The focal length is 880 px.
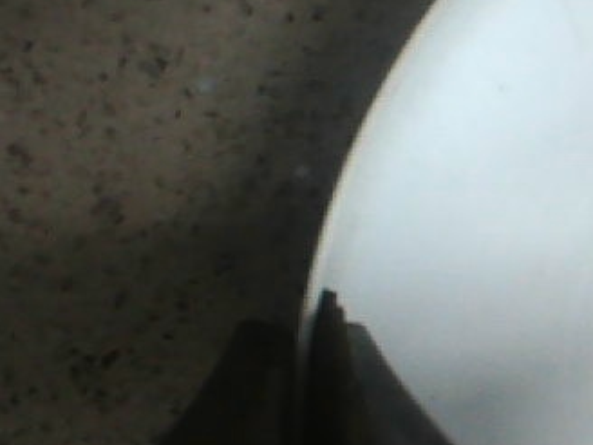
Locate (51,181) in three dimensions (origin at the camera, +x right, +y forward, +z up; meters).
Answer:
(-0.036, 0.131, 0.006)

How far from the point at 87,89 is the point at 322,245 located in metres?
0.04

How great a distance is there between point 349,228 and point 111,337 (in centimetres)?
3.9

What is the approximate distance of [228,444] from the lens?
0.08 metres

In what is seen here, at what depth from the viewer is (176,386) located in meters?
0.14

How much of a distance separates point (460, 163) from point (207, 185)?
41 mm

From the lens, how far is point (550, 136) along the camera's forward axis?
0.15 meters

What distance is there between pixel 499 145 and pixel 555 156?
11 mm

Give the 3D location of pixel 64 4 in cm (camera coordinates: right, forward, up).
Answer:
(-3.4, 13.1, 3.2)

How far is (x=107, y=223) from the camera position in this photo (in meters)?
0.13

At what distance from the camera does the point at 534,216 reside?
149 millimetres

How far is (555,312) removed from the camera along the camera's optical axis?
152mm

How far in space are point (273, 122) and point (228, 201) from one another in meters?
0.01

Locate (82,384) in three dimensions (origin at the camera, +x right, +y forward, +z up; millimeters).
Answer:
(-32, 132, -24)

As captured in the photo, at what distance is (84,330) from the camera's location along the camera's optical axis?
5.22 inches

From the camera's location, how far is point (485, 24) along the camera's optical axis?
0.461 ft

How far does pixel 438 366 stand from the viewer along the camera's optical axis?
0.14 m
